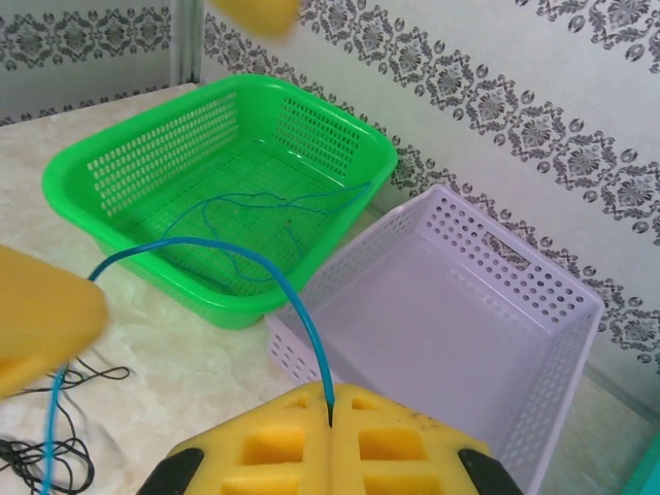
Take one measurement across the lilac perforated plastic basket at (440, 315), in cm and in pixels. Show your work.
Physical size ≈ 26.0 cm
Edge pixels: (339, 251), (573, 393)
Apparent size = √((573 − 339)² + (393 − 251)²) = 274 px
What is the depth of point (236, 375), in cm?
38.6
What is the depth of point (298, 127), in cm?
61.1
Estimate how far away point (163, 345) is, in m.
0.386
